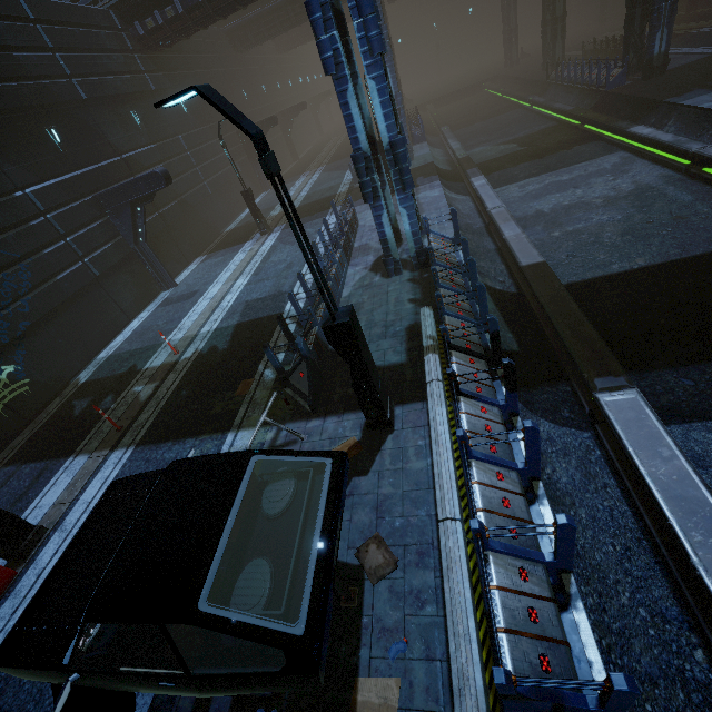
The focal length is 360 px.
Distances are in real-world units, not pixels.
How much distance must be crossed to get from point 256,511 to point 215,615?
120 centimetres

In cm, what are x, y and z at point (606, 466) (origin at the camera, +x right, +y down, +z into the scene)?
(421, 186, 598)

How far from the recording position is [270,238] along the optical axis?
64.3ft

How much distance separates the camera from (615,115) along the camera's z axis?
18797 millimetres

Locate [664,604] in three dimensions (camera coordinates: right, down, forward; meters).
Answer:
(3.88, 3.12, 4.47)

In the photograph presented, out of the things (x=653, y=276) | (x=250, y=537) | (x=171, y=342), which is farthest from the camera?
(x=171, y=342)

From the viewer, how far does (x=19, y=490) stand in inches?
360

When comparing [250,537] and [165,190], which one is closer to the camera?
[250,537]

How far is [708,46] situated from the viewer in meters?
20.6

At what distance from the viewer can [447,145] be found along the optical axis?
1052 inches

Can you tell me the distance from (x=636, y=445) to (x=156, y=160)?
24382 mm

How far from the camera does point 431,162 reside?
2080 centimetres

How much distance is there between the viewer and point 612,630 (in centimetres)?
411

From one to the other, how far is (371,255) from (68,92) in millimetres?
15280

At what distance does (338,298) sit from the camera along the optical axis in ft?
36.8

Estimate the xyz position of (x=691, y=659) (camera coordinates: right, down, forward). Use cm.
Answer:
(383, 346, 407)

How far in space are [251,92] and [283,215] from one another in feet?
68.1

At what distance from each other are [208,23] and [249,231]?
11781 millimetres

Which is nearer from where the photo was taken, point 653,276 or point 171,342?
point 653,276

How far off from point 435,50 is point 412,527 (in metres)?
81.2

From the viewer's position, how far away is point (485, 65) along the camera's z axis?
55.6 meters

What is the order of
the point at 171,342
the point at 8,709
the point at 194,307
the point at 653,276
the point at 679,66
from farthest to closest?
1. the point at 679,66
2. the point at 194,307
3. the point at 171,342
4. the point at 653,276
5. the point at 8,709
